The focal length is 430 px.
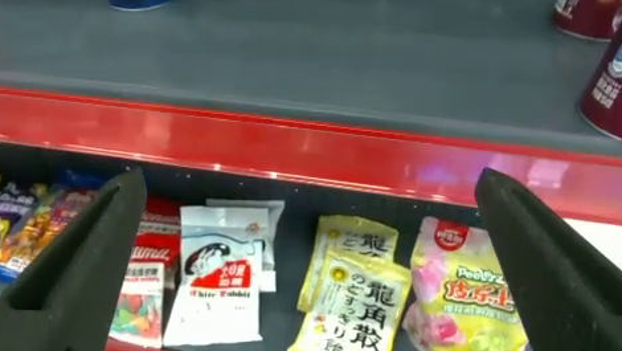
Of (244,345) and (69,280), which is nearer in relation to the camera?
(69,280)

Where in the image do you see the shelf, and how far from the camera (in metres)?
[384, 122], 0.272 metres

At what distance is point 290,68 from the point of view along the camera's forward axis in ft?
1.09

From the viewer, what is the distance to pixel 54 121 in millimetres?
297

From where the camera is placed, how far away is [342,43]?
0.37m

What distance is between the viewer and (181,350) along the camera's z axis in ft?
1.93

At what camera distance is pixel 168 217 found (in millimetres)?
758

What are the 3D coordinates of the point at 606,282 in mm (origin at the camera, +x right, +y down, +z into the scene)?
(57, 21, 88)

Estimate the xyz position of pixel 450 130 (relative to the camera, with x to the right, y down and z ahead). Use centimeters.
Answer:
(8.3, -2.6, 27.0)

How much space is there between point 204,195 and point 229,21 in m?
0.46

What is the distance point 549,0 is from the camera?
446 millimetres

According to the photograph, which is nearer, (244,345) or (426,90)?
(426,90)

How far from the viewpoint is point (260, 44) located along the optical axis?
362mm

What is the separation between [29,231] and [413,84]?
681mm

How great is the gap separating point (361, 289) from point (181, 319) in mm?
267

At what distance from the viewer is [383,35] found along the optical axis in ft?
1.25

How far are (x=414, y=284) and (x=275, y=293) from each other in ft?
0.71
